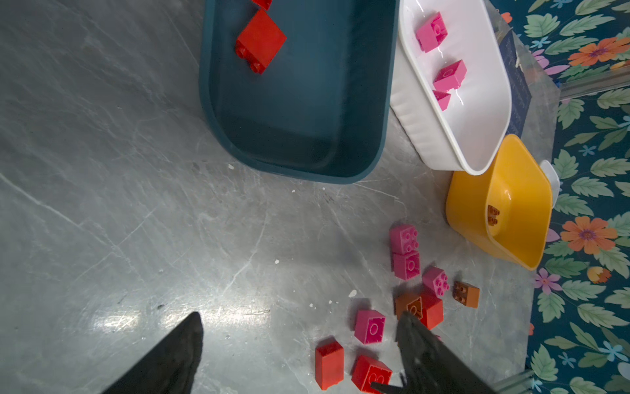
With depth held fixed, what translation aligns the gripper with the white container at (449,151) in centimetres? It needs 18.4 centimeters to the right and 1.2 centimeters up.
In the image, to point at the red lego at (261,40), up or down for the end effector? Go up to aim at the red lego at (261,40).
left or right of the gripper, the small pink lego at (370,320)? Right, judging by the image.
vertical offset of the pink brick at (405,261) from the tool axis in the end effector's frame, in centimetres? In the gripper's frame, the vertical correction needed to align with the pink brick at (405,261) is 11.8 centimeters down.
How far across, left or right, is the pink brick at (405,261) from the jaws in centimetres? I'd say 13.5 centimeters to the right.
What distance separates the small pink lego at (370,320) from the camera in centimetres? Roughly 27.7 centimeters.
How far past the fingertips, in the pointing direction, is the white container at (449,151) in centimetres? Still 21.4 centimeters.
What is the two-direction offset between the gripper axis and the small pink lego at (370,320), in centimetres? Aligning the claw with the small pink lego at (370,320) in the gripper frame takes 8.2 centimeters to the right and 16.6 centimeters down.
